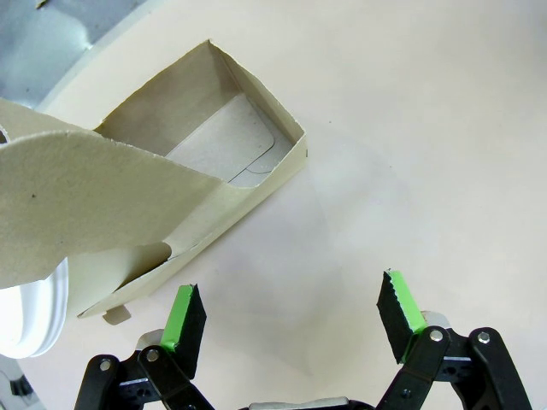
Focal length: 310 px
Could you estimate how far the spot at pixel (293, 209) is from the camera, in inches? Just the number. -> 9.4
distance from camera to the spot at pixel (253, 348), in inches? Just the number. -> 9.4
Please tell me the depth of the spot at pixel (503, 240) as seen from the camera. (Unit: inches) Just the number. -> 8.3
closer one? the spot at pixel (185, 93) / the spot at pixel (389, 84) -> spot at pixel (185, 93)
